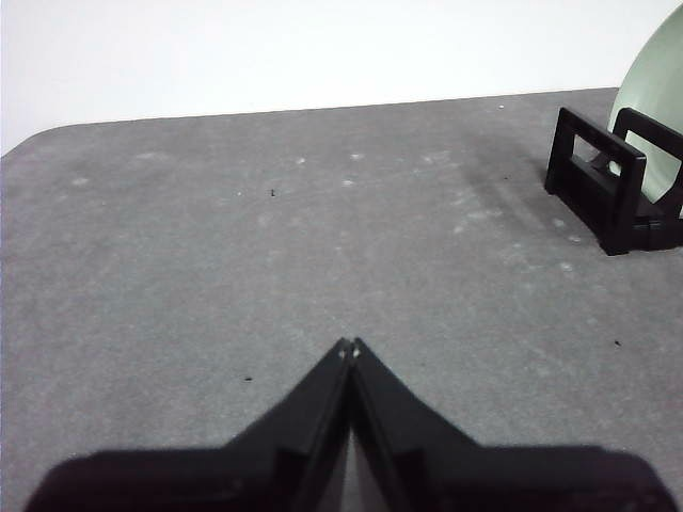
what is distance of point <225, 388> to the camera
10.6 inches
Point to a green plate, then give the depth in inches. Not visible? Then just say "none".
<664, 80>, 17.0 inches
